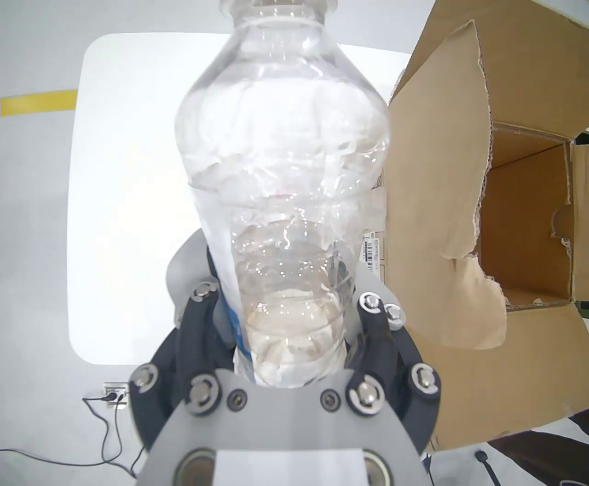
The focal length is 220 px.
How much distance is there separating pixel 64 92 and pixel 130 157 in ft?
3.481

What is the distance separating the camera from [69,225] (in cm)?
35.6

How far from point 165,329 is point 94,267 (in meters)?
0.162

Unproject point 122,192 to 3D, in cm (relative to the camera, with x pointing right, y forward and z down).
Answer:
(-28.1, 36.5, -9.0)

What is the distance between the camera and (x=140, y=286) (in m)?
0.367

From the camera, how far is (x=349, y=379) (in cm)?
6.3

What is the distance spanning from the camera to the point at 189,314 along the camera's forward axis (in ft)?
0.268

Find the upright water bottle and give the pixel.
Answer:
(285, 152)

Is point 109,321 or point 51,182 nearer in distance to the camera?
point 109,321

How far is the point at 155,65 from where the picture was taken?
0.370 meters

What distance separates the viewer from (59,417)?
2.842ft

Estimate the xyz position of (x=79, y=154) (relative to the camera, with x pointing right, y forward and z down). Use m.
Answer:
(-0.357, 0.356, -0.157)

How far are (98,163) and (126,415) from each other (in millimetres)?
1107

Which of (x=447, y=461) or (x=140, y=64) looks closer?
(x=140, y=64)

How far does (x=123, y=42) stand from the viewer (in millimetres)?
363

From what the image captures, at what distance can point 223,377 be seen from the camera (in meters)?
0.063

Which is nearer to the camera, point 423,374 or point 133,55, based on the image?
point 423,374

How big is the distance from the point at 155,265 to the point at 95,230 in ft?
0.392
